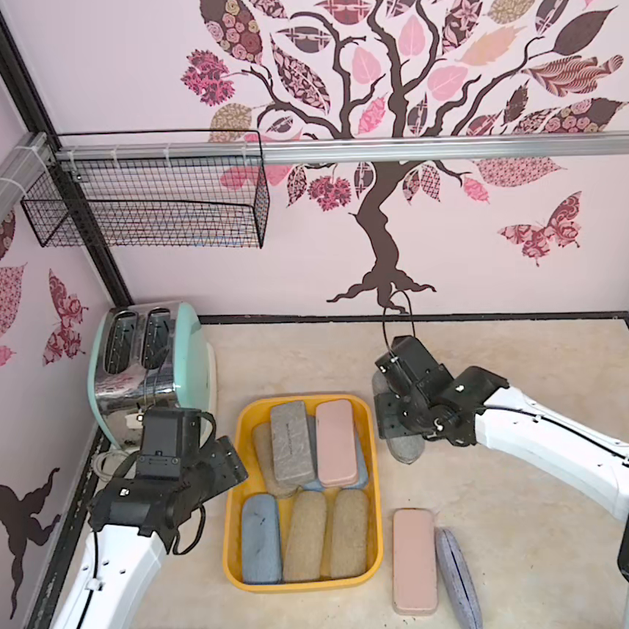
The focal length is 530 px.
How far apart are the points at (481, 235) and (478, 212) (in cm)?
6.6
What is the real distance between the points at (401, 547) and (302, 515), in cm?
17.3
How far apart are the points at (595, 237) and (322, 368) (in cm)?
65.3
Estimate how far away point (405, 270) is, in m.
1.202
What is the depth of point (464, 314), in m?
1.272
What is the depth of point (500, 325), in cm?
123.4
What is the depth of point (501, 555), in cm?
88.9
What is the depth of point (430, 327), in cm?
122.8
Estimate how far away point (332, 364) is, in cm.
115.7
